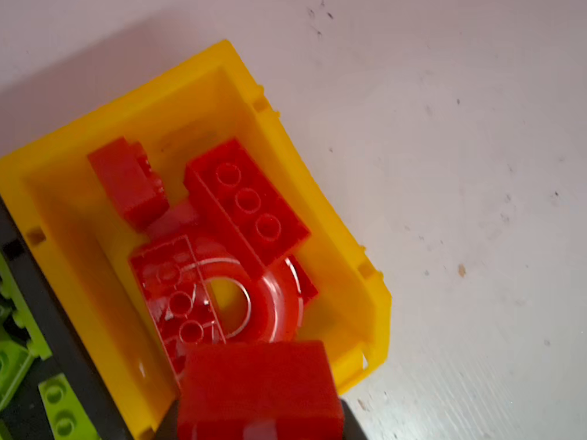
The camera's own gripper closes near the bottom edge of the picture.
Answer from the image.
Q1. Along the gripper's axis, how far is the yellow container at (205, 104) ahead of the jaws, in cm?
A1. 14.2 cm.

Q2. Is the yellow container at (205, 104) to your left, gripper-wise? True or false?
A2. True.

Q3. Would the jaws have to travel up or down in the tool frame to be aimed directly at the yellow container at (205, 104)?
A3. Up.

